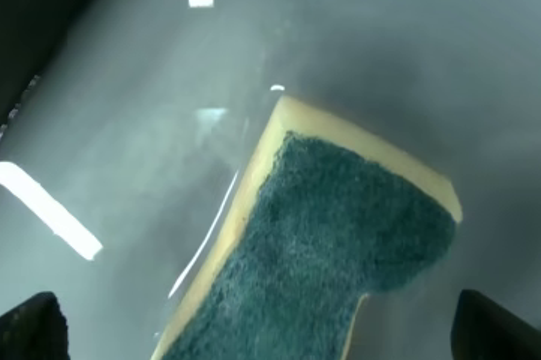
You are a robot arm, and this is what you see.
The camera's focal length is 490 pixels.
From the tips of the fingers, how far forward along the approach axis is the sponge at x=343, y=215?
1.1in

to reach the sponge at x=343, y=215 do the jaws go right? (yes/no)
yes

